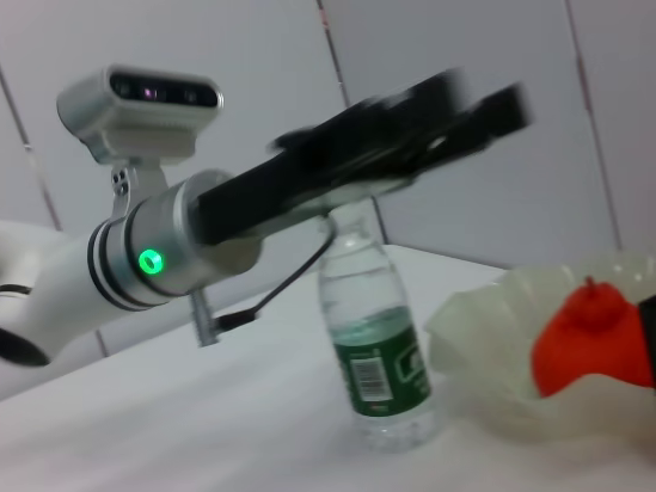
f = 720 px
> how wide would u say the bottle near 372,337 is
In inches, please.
The bottle near 372,337: about 2.3 inches.
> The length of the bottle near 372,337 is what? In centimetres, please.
Best guess, 16.1 centimetres.
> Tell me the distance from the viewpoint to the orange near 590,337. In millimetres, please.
Around 477 millimetres.
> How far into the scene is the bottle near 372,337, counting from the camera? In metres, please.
Approximately 0.484 metres.
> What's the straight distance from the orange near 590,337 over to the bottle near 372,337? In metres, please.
Straight line: 0.141 metres.
